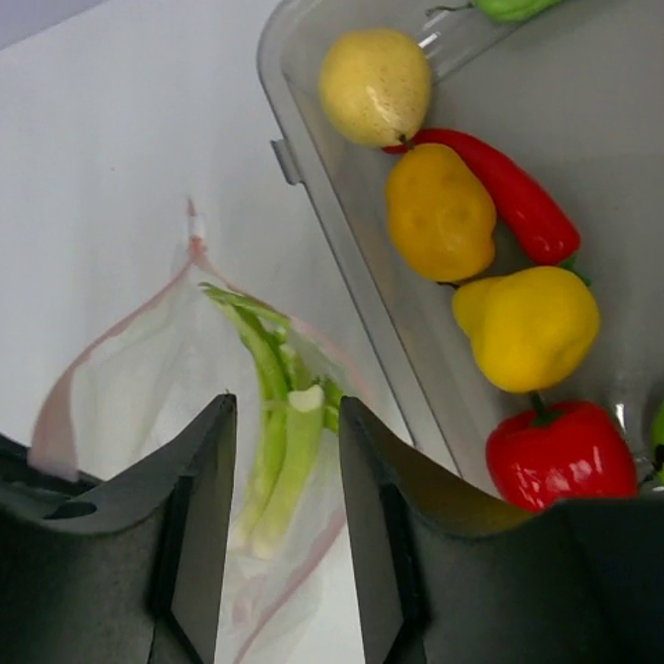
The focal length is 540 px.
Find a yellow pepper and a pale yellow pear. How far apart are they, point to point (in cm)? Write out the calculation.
Yellow pepper: at (529, 328), depth ≈ 29.8 cm
Pale yellow pear: at (376, 86), depth ≈ 34.3 cm
Difference in the image plane ≈ 17.3 cm
Depth difference = 34.3 - 29.8 = 4.5 cm
Distance = √(difference in the image plane² + depth difference²) = √(17.3² + 4.5²) = 17.9 cm
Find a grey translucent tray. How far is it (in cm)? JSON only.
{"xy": [646, 125], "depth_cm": 32.9}
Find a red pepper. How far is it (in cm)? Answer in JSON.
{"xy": [556, 454], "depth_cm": 29.0}
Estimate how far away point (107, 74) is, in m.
0.573
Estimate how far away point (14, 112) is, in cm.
65.3
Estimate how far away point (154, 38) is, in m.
0.539
